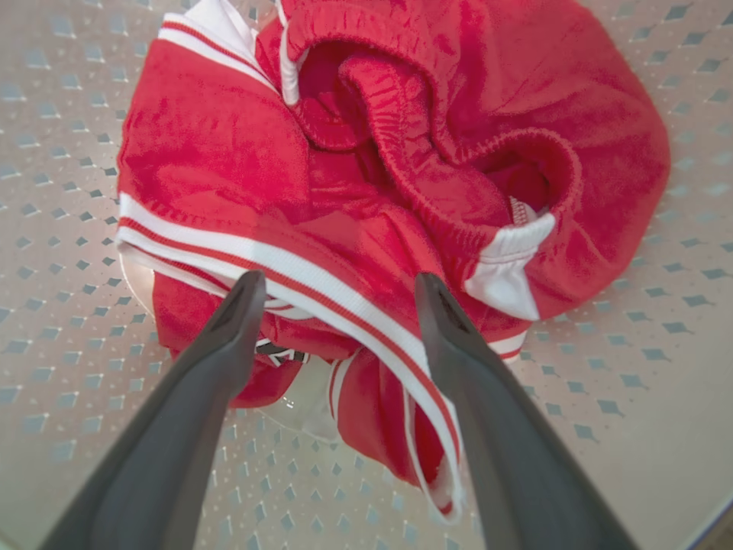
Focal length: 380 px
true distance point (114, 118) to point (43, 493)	0.126 meters
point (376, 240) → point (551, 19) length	0.139 meters
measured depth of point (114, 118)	0.129 meters
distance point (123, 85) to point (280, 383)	0.150 meters
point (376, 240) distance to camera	0.140 meters
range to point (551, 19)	0.175 meters
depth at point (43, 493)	0.092 meters
